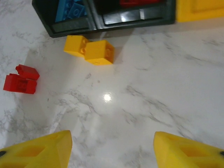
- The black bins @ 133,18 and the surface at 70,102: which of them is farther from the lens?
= surface at 70,102
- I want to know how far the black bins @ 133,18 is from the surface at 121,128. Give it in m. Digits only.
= 0.167
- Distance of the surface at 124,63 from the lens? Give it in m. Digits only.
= 0.234
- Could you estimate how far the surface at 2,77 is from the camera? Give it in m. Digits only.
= 0.409
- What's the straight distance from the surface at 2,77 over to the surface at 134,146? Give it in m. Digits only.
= 0.431
